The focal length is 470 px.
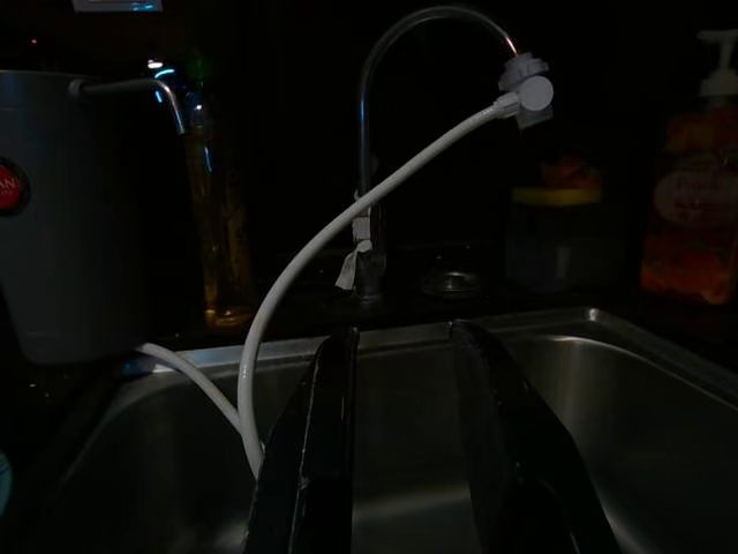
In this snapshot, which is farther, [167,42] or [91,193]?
[167,42]

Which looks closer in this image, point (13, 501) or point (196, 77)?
point (13, 501)

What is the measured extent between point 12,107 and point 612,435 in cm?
60.2

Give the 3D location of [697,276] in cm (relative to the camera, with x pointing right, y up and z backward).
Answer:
(34.8, -0.7, -48.8)

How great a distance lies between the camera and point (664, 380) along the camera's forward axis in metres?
0.423

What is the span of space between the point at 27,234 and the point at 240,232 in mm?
175

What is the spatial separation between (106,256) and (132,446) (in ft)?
0.530

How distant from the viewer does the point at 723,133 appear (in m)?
0.454

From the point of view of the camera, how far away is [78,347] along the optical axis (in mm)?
399

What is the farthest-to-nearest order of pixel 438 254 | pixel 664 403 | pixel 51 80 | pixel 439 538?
pixel 438 254 → pixel 439 538 → pixel 664 403 → pixel 51 80

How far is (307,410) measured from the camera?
74 mm

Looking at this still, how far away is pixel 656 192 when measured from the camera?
502mm

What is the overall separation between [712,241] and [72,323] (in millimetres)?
618

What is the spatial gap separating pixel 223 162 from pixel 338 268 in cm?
18.8

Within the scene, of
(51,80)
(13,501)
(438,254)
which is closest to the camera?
(13,501)

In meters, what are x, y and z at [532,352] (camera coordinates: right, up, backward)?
(0.178, -0.090, -0.505)

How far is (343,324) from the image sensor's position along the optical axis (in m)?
0.501

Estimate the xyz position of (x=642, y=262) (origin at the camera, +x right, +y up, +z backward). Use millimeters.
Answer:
(313, 8, -527)

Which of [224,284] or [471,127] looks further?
[224,284]

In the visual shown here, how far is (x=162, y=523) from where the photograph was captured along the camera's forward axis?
0.414m

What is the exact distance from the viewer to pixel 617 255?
0.558 meters

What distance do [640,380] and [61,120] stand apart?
0.553 metres

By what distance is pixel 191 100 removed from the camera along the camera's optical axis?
426 millimetres
